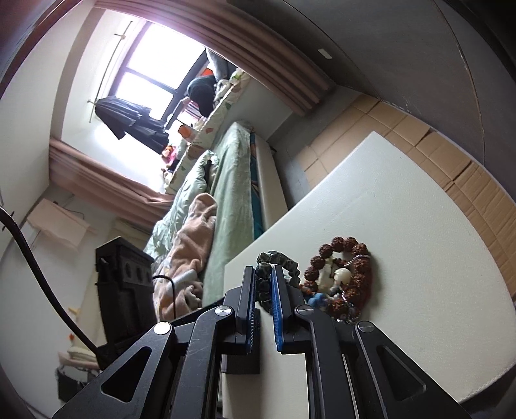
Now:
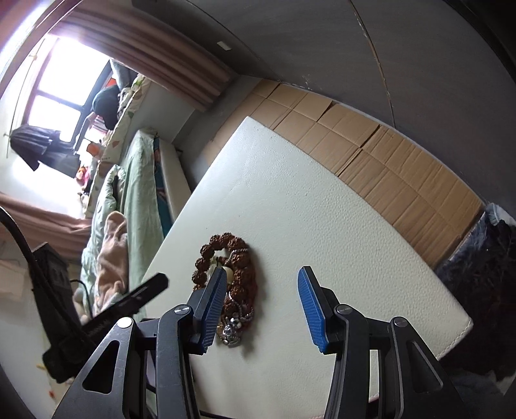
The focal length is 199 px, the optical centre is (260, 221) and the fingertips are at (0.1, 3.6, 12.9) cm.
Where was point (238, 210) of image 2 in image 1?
[362, 218]
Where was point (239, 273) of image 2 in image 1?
[360, 277]
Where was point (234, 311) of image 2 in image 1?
[343, 313]
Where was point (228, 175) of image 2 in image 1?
[353, 183]
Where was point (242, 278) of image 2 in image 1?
[362, 282]
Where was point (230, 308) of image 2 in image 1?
[341, 309]
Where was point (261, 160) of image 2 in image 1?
[388, 175]
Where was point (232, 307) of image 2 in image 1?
[343, 308]
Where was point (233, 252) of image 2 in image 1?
[358, 256]
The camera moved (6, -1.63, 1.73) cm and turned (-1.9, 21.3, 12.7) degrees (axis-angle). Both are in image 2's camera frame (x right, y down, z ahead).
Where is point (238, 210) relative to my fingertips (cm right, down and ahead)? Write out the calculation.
Match in image 1: (362, 218)
Lens distortion: too large to triangulate
Estimated depth ≈ 23.7 cm
Right of the camera = (x − centre x) × depth ÷ focal length = (238 − 260) × 23.7 ÷ 199 = -2.6 cm
Down from the camera = (y − centre y) × depth ÷ focal length = (210 − 221) × 23.7 ÷ 199 = -1.3 cm
From the fingertips = (right, down, depth) − fingertips = (-2.6, -1.3, 23.7) − (0.1, 3.6, 12.9) = (-2.7, -4.9, 10.8) cm
Would closing now pinch that exact spot? no
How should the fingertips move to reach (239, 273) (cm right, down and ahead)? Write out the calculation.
Match in image 1: (360, 277)
Lens distortion: too large to triangulate
Estimated depth ≈ 19.1 cm
Right of the camera = (x − centre x) × depth ÷ focal length = (239 − 260) × 19.1 ÷ 199 = -2.0 cm
Down from the camera = (y − centre y) × depth ÷ focal length = (273 − 221) × 19.1 ÷ 199 = 5.0 cm
From the fingertips = (right, down, depth) − fingertips = (-2.0, 5.0, 19.1) − (0.1, 3.6, 12.9) = (-2.1, 1.4, 6.2) cm
Would closing now pinch that exact spot? no
